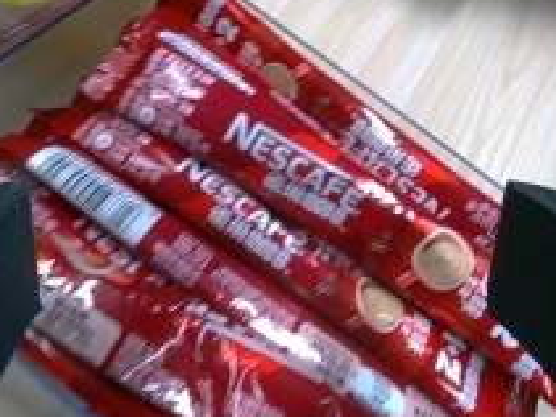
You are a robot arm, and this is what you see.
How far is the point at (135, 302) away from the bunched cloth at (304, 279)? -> I don't see any bunched cloth in this image.
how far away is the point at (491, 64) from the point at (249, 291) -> Just about 9.1 inches.
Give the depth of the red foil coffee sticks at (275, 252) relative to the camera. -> It's 5.8 inches away.
